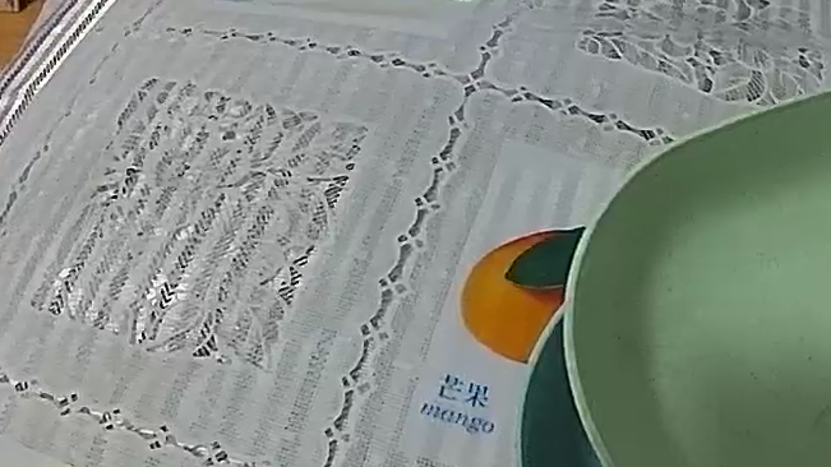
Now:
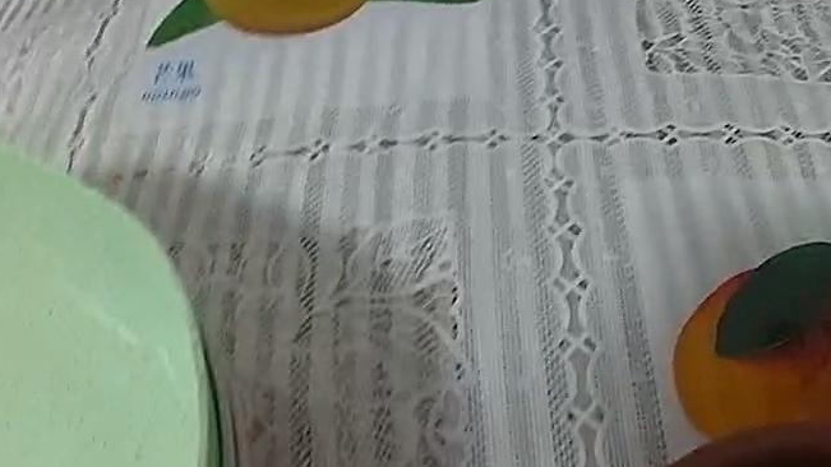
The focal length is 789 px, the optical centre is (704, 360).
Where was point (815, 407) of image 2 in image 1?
out of view
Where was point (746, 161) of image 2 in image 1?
out of view
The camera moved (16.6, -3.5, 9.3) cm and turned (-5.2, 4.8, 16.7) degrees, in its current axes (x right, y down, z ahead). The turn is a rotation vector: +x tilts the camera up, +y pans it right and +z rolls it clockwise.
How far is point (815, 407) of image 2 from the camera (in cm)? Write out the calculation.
Match in image 1: out of view, so can't triangulate
Depth ≈ 15.0 cm
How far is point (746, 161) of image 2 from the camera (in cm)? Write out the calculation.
Match in image 1: out of view, so can't triangulate
Depth ≈ 17.6 cm
